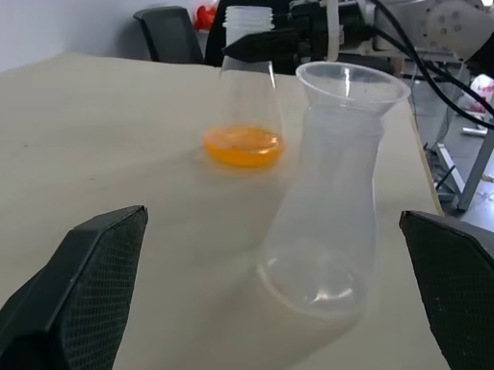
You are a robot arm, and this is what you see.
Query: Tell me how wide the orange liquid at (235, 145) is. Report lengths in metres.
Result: ~0.044 m.
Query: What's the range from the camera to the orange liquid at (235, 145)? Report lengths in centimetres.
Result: ~40.4 cm.
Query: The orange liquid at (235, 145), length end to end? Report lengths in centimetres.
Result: ~8.8 cm.
